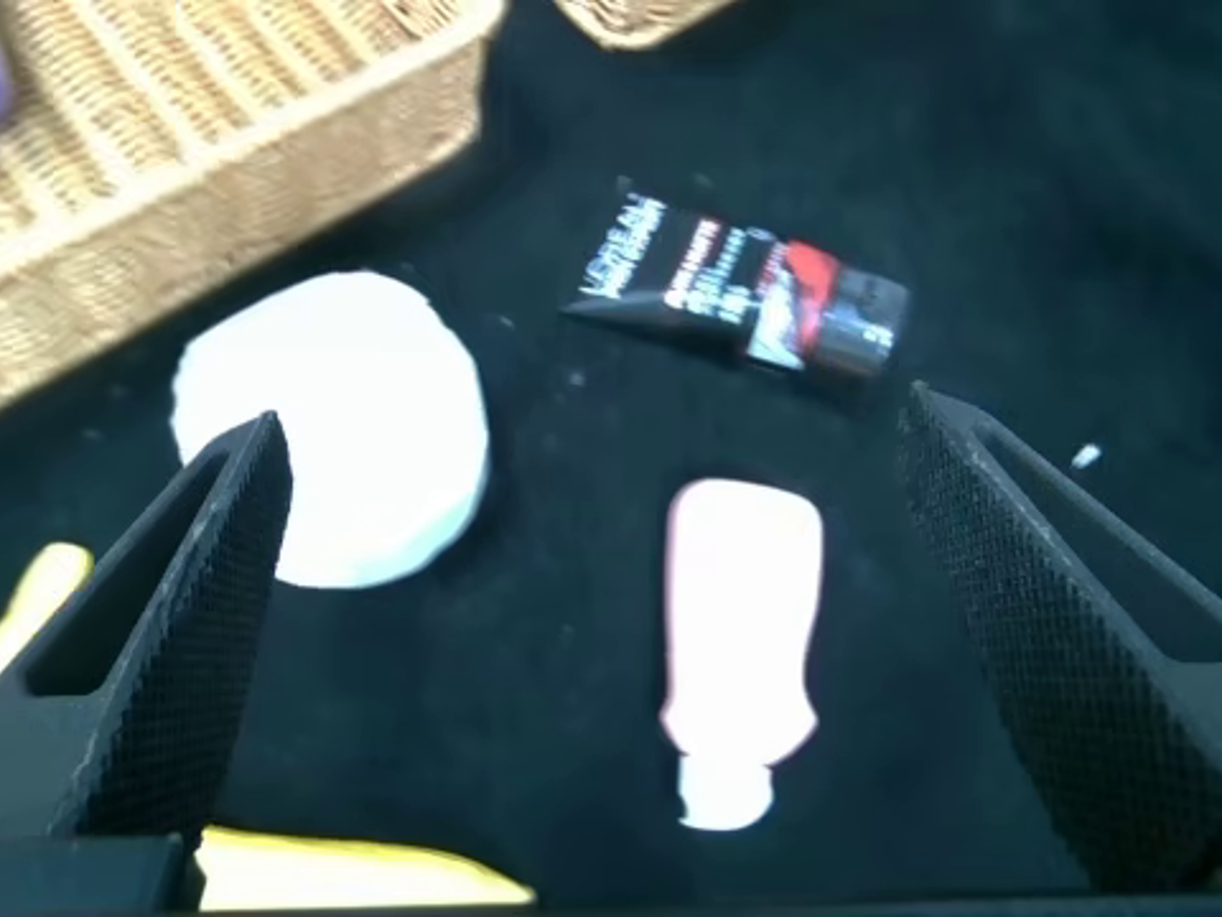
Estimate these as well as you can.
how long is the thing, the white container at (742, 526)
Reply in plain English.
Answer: At full length, the white container at (742, 526) measures close to 0.114 m.
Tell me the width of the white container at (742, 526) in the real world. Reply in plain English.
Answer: The physical width of the white container at (742, 526) comes out to 0.048 m.
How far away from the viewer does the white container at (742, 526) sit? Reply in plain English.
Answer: The white container at (742, 526) has a depth from the camera of 0.287 m.
